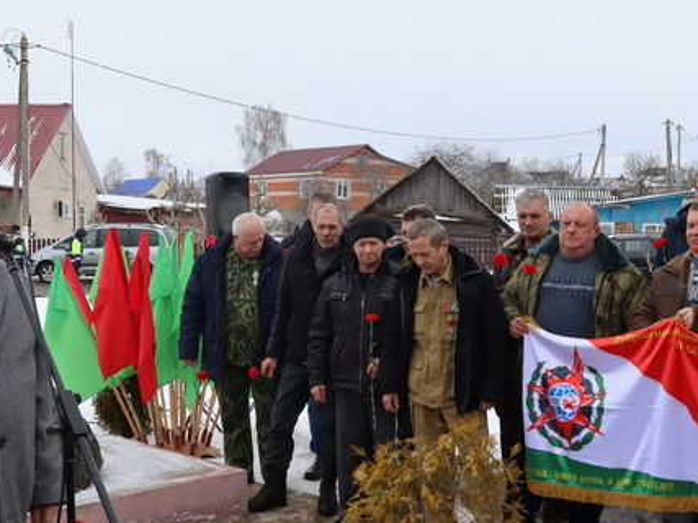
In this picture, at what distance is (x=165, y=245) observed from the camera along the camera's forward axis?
7.58 m

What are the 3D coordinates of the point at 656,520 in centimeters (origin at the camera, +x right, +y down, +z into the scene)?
(174, 147, 575)

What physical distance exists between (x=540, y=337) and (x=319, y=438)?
7.94 ft

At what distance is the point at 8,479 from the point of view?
8.12 ft

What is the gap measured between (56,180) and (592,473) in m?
36.3

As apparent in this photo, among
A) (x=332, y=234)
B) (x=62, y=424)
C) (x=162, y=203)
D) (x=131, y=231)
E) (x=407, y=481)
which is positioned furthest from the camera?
(x=162, y=203)

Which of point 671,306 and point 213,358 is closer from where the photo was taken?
point 671,306

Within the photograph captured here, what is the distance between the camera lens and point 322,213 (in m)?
6.39

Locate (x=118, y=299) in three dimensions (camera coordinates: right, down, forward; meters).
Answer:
(-1.64, 0.27, 7.18)

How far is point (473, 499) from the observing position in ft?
15.6

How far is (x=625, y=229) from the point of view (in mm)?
32473

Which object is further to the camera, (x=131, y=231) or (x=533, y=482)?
(x=131, y=231)

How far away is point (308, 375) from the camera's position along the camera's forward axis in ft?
20.5

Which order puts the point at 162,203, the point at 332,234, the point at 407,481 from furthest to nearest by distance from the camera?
1. the point at 162,203
2. the point at 332,234
3. the point at 407,481

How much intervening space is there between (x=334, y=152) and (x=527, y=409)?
5890cm

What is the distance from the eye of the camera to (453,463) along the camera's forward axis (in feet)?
15.5

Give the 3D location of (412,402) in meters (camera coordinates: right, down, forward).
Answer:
(0.34, 0.76, 5.41)

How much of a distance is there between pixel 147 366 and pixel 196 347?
56 cm

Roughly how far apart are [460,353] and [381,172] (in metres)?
58.1

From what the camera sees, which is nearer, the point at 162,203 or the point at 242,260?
the point at 242,260

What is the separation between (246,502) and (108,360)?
64.1 inches

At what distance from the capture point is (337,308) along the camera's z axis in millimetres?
5906

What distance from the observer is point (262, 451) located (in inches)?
268
